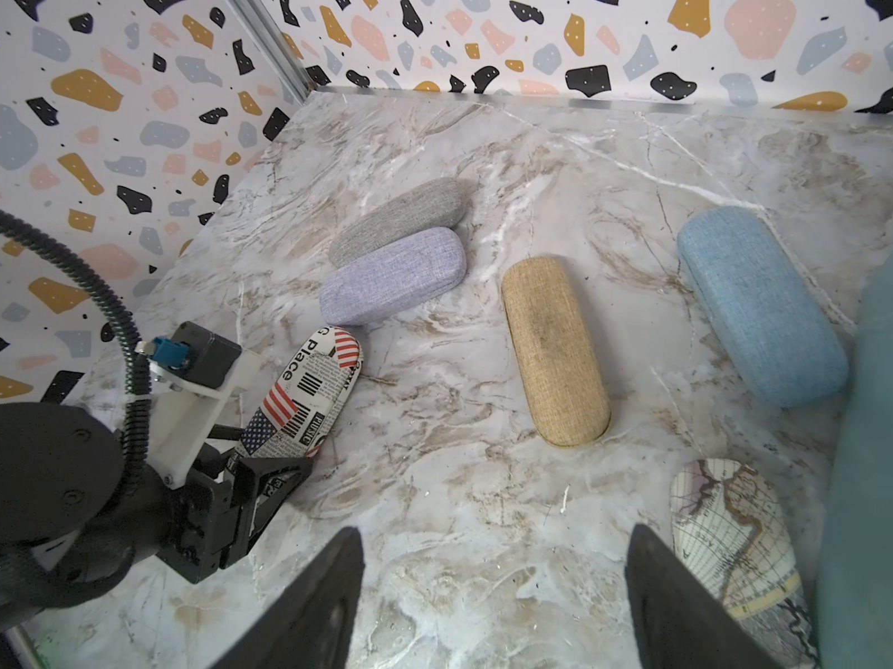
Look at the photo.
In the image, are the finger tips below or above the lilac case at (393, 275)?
below
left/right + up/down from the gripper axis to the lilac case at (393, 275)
104 mm left and 32 mm down
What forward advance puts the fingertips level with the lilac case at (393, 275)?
297 mm
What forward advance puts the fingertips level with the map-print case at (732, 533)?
80 mm
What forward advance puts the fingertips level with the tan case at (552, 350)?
191 mm
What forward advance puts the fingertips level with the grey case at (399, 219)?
346 mm
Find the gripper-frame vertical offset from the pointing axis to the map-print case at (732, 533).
100 mm down
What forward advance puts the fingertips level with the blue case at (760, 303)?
181 mm
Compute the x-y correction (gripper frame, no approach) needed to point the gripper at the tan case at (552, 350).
43 mm right and 52 mm down
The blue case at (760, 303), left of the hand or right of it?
right
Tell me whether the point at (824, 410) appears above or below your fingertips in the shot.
above
